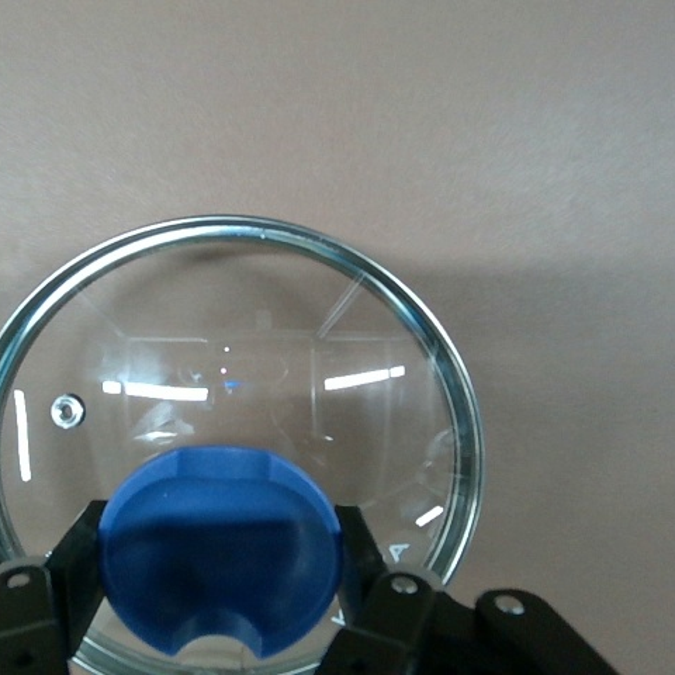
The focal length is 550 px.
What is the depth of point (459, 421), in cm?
20.1
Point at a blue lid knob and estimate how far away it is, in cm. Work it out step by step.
Position in the image: (221, 537)
Endpoints: (98, 547), (341, 555)
Size in the image = √((341 - 98)² + (555 - 547)²) = 243 px
Physical size ≈ 6.0 cm
Depth = focal length · physical size / size in the image = 550 · 6.0 / 243 = 13.6 cm
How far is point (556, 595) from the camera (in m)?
0.244
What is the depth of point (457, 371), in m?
0.199
